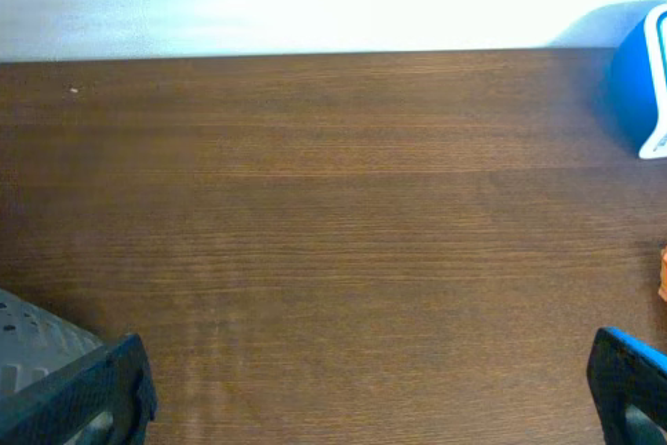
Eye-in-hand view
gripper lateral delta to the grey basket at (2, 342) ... 0.182 metres left
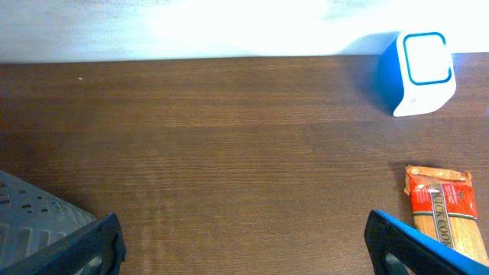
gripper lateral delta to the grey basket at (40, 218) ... 0.181 metres left
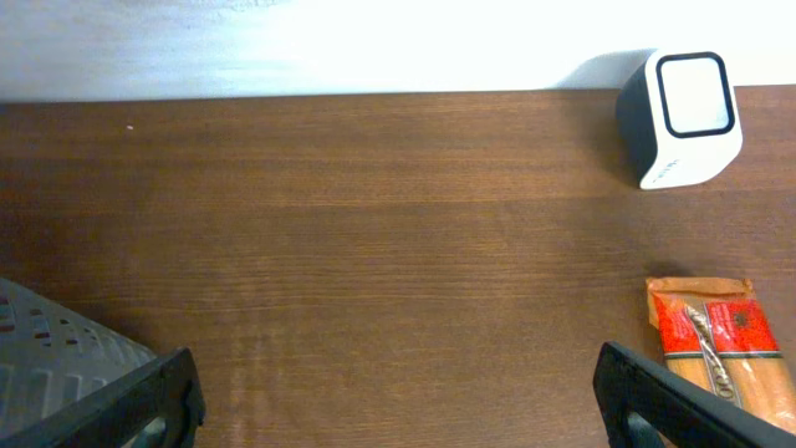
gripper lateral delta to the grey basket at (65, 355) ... 0.182 metres left
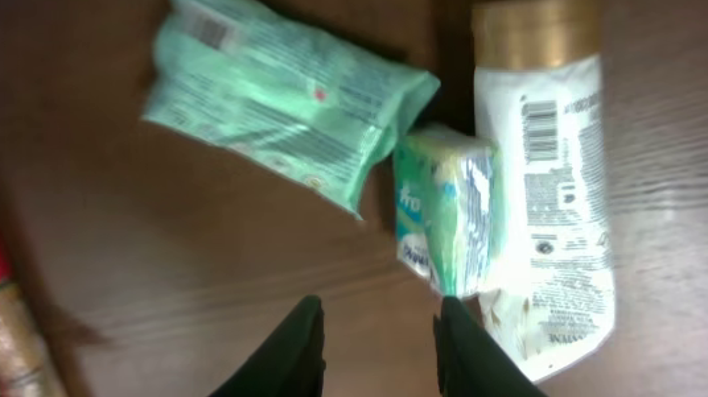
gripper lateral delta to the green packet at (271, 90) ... 0.049 metres left
